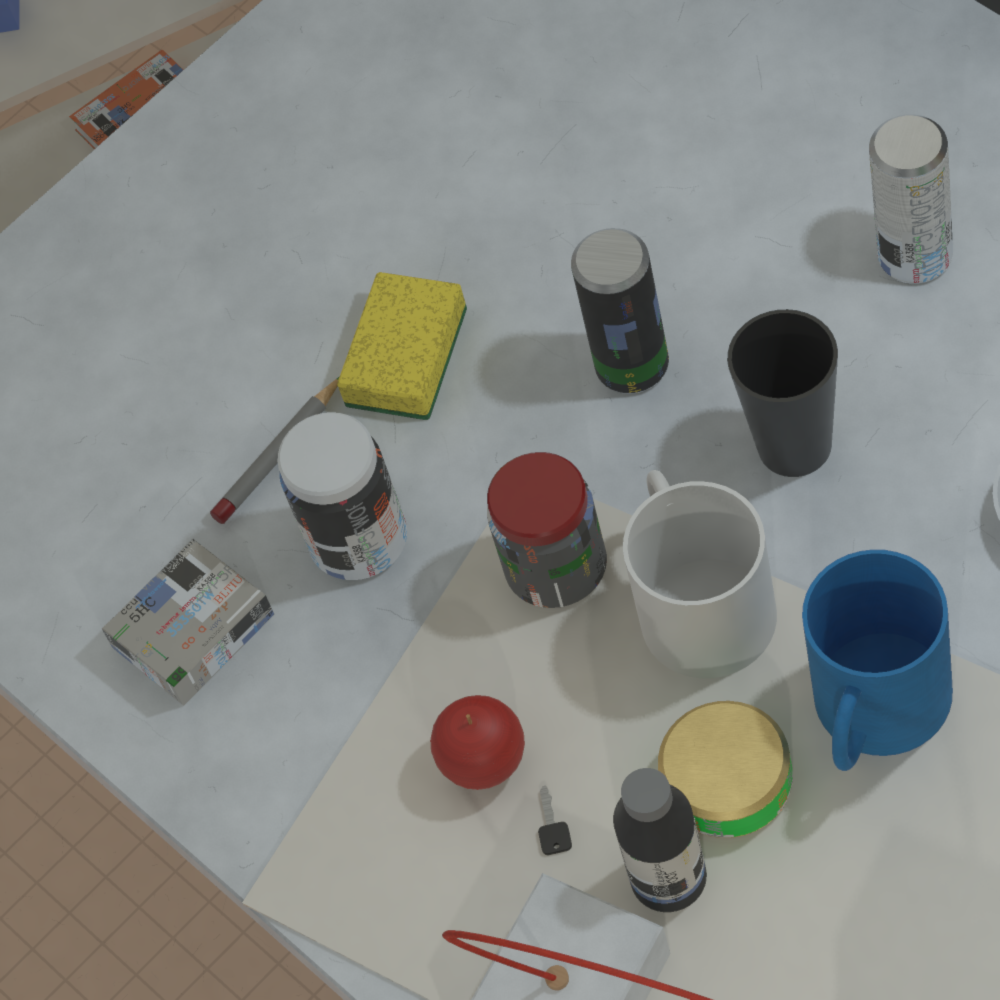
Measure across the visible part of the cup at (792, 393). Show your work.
Actual size: about 6.6 cm
Edge pixels: (737, 393), (835, 393)
Size in pixels = 835 - 737 = 98 px
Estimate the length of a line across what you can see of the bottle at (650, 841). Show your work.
Actual size: about 4.8 cm
Edge pixels: (620, 849), (696, 830)
Size in pixels = sqrt((696 - 620)^2 + (849 - 830)^2) = 78 px
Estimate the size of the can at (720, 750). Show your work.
Actual size: about 8.8 cm
Edge pixels: (693, 709), (767, 823)
Size in pixels = sqrt((767 - 693)^2 + (823 - 709)^2) = 136 px
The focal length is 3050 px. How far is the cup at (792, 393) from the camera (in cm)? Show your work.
Depth = focal length * actual size / size in pixels = 3050 * 6.6 / 98 = 205.4 cm
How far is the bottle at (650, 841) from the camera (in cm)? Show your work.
Depth = focal length * actual size / size in pixels = 3050 * 4.8 / 78 = 187.7 cm
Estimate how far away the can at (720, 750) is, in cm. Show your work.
Depth = focal length * actual size / size in pixels = 3050 * 8.8 / 136 = 197.4 cm
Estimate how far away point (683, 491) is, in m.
1.984
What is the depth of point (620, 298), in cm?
204.2
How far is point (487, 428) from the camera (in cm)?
215.1
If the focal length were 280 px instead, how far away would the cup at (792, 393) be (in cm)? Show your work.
Depth = focal length * actual size / size in pixels = 280 * 6.6 / 98 = 18.9 cm
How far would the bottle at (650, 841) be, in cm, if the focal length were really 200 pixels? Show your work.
Depth = focal length * actual size / size in pixels = 200 * 4.8 / 78 = 12.3 cm
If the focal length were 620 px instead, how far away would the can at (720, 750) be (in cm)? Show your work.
Depth = focal length * actual size / size in pixels = 620 * 8.8 / 136 = 40.1 cm
